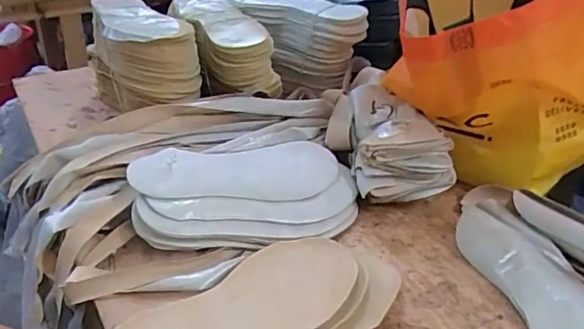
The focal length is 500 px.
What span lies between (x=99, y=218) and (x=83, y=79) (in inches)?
17.20

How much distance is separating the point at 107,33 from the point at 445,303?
0.499m

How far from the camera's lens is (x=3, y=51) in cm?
211.3

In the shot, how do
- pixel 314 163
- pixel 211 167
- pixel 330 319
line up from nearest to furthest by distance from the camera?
pixel 330 319
pixel 211 167
pixel 314 163

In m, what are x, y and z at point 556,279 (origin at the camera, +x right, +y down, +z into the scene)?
(0.237, 0.104, 0.482)

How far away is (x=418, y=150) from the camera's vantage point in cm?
56.2

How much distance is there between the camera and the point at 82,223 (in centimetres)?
49.5

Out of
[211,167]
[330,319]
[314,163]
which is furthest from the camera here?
[314,163]

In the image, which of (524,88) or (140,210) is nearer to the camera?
(140,210)

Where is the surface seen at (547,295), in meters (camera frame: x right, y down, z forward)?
(0.222, 0.115, 0.467)

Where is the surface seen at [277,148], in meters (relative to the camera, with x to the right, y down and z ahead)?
(-0.019, -0.019, 0.604)

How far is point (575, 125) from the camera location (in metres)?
0.571

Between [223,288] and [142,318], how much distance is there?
7.6cm

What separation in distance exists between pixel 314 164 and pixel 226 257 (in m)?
0.163

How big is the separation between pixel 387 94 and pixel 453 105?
0.292 feet

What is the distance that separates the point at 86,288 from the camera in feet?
1.458

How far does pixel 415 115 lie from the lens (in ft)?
2.004

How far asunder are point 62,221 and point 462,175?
46.2 cm

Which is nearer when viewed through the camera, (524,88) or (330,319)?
(330,319)

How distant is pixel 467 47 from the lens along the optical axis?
494 mm

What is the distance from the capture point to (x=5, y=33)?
212.4cm

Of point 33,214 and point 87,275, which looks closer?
point 87,275

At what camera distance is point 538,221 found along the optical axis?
548 millimetres
